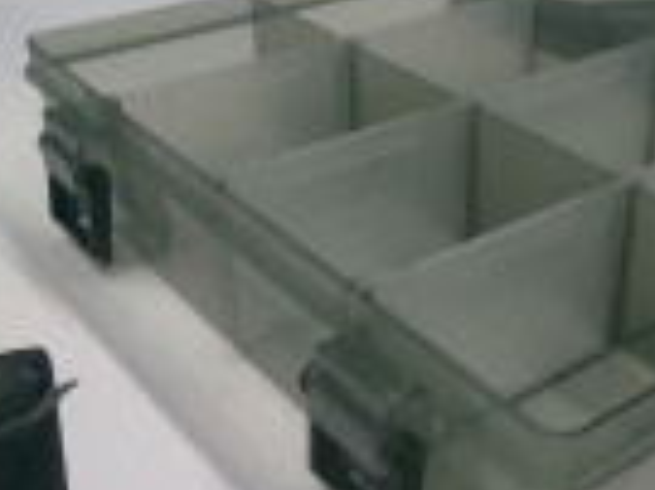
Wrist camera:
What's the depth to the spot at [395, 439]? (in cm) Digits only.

16.2

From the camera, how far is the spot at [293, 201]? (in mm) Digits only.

218

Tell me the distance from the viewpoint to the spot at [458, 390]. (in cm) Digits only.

14.8

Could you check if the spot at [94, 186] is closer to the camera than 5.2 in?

no

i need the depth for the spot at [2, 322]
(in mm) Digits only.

246

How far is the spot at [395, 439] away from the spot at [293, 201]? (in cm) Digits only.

7.0

